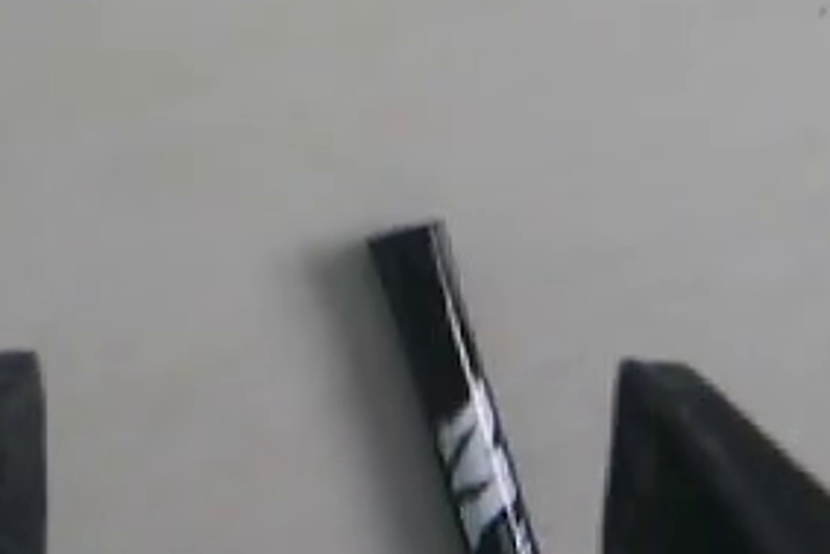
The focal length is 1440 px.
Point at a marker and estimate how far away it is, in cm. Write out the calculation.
Pixel: (415, 268)
Edge pixels: (465, 551), (533, 531)
Size in pixels = sqrt((533 - 465)^2 + (551 - 531)^2) = 71 px
Physical size ≈ 1.4 cm
Depth = focal length * physical size / size in pixels = 1440 * 1.4 / 71 = 28.4 cm
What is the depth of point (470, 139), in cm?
31.7
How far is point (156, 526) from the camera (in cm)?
29.5
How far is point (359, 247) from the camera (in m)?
0.310
